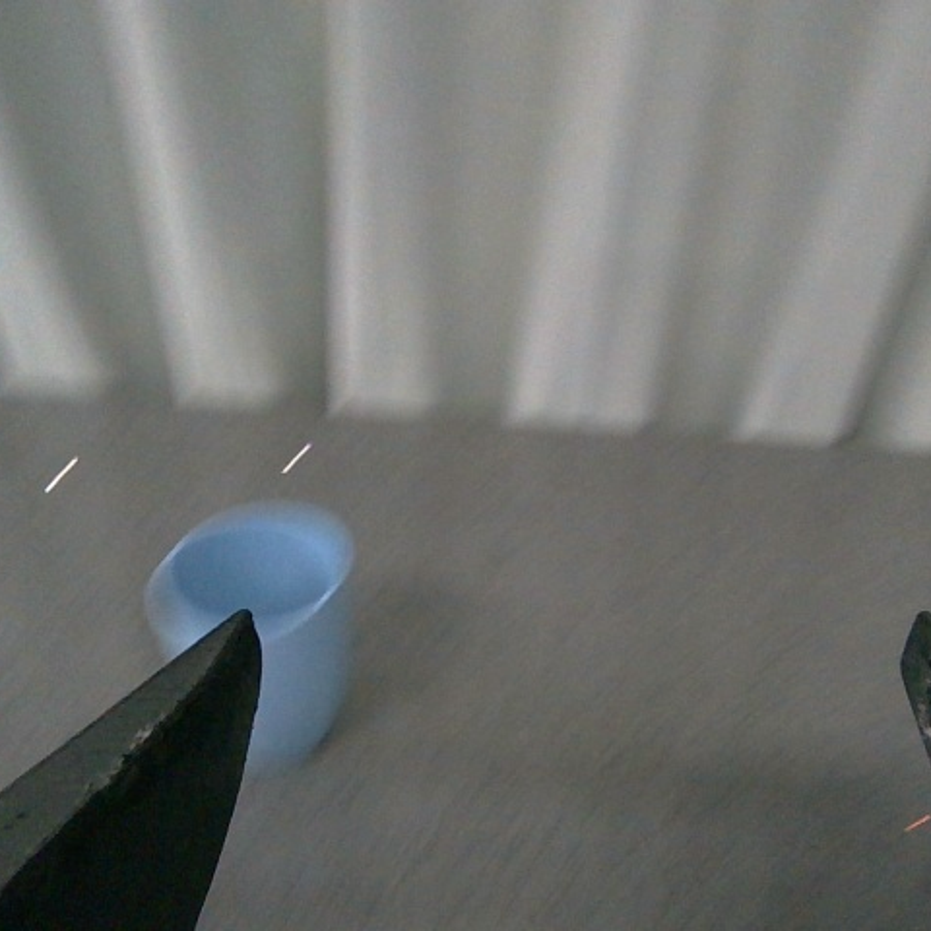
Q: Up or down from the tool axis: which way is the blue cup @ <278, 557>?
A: down
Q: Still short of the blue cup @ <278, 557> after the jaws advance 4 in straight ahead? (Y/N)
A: Y
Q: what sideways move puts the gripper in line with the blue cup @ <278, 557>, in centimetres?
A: 11.5 to the left
